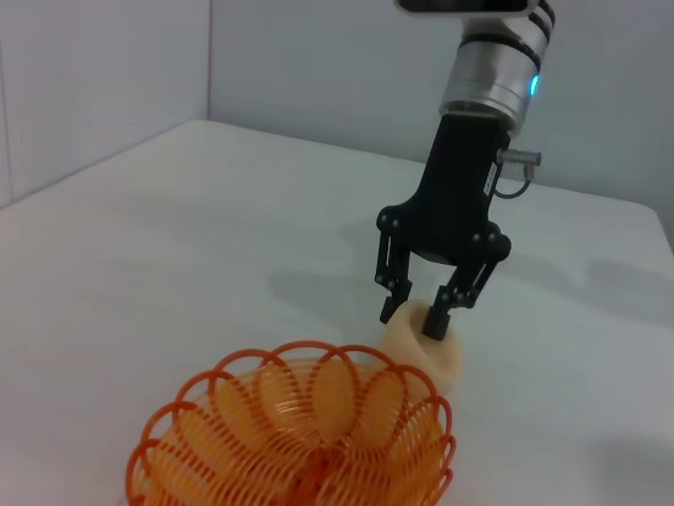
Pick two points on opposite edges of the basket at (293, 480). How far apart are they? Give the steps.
True size: about 13.8 cm
Edges: (128, 463), (449, 463)
Apparent size = 449 - 128 = 321 px
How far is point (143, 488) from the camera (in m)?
0.312
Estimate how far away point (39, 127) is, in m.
0.635
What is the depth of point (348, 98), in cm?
90.0
